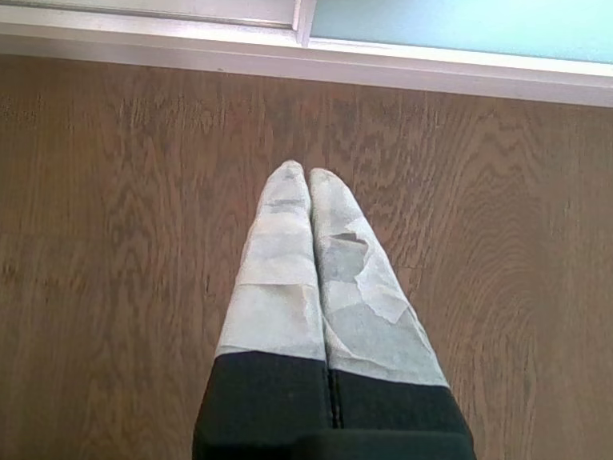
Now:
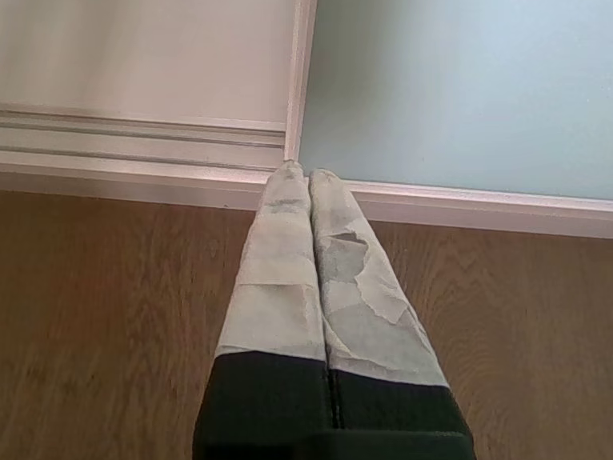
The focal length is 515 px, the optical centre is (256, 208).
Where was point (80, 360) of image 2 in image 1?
[59, 255]
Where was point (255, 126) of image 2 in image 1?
out of view
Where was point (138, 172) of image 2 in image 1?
[107, 29]
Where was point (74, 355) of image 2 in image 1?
[52, 250]
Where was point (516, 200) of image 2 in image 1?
[587, 71]
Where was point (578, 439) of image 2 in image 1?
[603, 340]
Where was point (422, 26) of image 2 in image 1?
out of view
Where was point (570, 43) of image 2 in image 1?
out of view
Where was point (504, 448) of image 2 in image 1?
[522, 349]
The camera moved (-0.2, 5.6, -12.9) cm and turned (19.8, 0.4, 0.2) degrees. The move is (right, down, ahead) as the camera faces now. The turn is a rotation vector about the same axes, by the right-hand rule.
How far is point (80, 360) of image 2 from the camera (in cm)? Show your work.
Match in image 1: (59, 255)
Lens distortion: small
With the camera's turn undone = (59, 255) rotated by (-19.8, -0.4, -0.2) degrees = (36, 450)
Disparity in y = 450 - 360 = 90 px
Pixels from centre = 450 - 208 = 242 px
Depth = (focal length × move down - pixels from centre × move ahead) / disparity = (515 × 5.6 - 242 × (-12.9)) / 90 = (2884 - (-3121.8)) / 90 = 6005.8 / 90 = 66.7 cm
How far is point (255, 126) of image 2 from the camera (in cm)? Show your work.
Match in image 1: out of view, so can't triangulate
Estimated depth ≈ 75.2 cm
